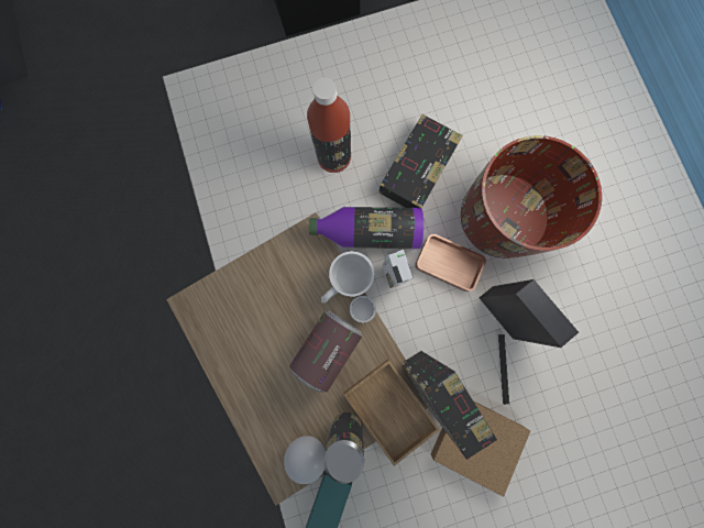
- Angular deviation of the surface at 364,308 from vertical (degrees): 90
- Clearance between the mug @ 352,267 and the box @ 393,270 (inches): 0.8
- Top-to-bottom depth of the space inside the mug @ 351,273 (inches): 2.1
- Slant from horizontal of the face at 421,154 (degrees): 0
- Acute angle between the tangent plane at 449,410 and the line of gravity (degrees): 90
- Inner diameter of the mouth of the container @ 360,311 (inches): 1.5
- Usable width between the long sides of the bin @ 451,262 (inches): 2.4
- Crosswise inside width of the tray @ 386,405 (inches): 3.4
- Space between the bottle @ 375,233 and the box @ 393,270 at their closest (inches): 0.6
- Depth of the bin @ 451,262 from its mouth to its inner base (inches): 0.8
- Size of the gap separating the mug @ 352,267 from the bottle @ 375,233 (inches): 0.5
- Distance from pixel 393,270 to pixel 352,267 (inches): 4.8
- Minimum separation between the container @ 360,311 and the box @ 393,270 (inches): 1.5
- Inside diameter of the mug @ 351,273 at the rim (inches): 2.6
